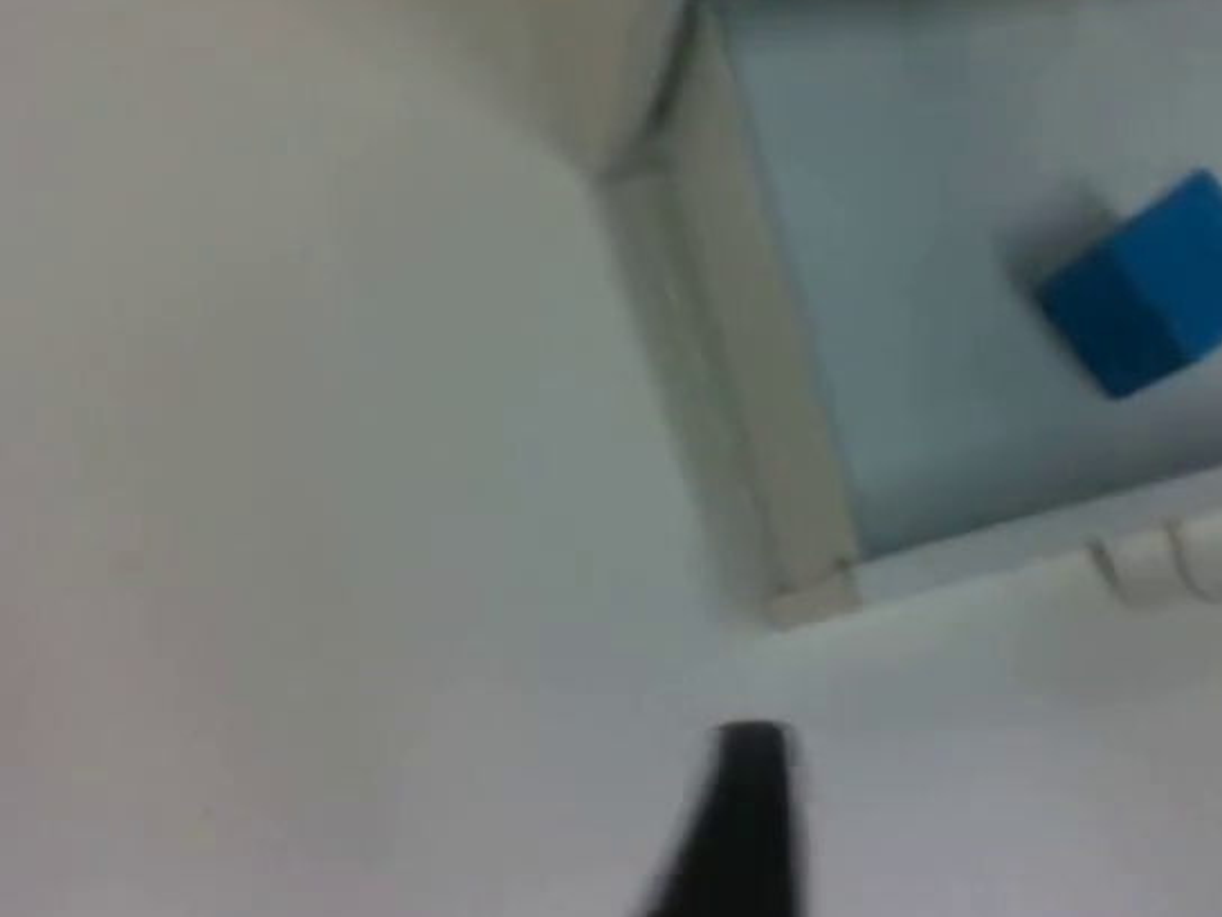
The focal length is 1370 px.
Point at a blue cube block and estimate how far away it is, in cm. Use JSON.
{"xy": [1184, 273], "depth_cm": 44.7}
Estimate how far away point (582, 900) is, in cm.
39.1
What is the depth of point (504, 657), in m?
0.412
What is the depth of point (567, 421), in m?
0.445
